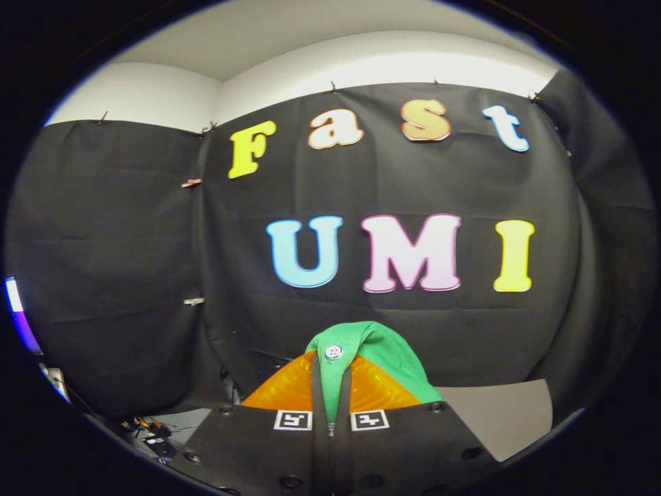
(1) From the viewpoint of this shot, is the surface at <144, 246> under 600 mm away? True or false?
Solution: False
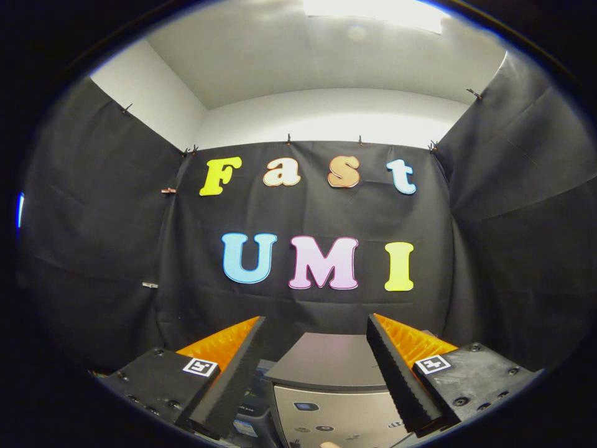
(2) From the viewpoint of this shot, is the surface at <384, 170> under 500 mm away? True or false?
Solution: False
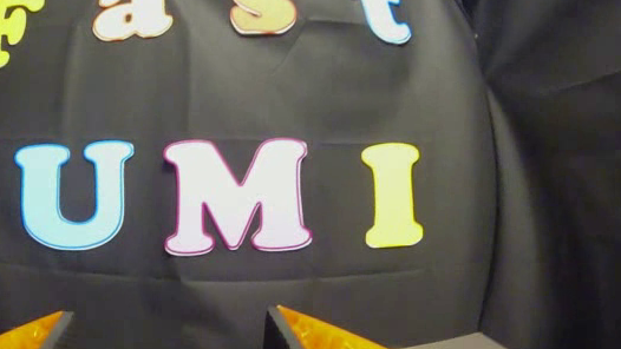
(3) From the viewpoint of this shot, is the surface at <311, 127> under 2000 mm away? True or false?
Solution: True
